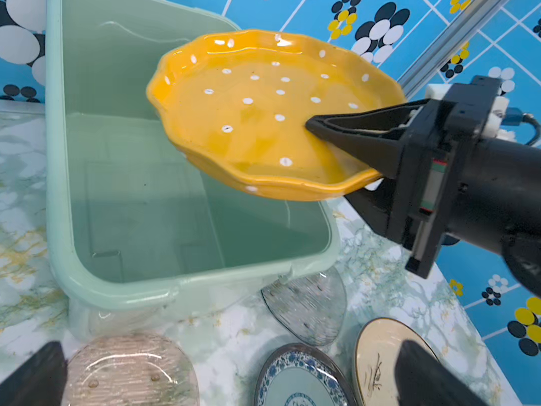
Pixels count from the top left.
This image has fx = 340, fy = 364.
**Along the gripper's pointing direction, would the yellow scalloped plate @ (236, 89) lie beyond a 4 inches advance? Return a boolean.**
True

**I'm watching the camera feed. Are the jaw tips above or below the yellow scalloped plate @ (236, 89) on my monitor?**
Below

